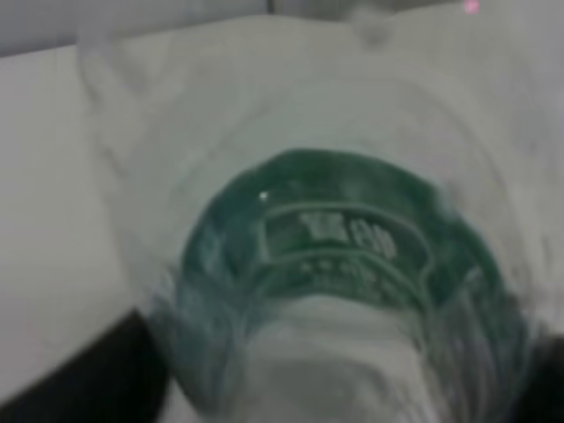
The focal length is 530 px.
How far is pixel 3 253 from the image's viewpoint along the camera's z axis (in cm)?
21.0

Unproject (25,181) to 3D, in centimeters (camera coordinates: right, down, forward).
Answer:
(-11.9, -1.5, 24.5)

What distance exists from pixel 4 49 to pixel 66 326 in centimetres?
22.9

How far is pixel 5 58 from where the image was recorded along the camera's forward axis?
33.6cm

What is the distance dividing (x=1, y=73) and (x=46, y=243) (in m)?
0.163

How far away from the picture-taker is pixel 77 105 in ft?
0.966

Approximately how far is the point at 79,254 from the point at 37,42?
7.43 inches

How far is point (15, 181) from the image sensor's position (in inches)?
9.65

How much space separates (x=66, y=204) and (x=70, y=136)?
55 millimetres

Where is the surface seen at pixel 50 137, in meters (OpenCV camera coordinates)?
(-0.119, -0.039, 0.272)

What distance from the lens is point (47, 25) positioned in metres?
0.327

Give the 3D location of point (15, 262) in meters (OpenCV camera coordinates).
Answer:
(-0.104, 0.018, 0.206)

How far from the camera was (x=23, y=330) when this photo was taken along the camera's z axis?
0.181 metres

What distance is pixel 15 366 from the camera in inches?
6.71

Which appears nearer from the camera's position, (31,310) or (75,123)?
(31,310)

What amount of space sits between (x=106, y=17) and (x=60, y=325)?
0.222m

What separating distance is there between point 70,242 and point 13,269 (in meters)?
0.022

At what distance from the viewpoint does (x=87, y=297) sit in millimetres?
192

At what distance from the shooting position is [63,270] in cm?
20.3
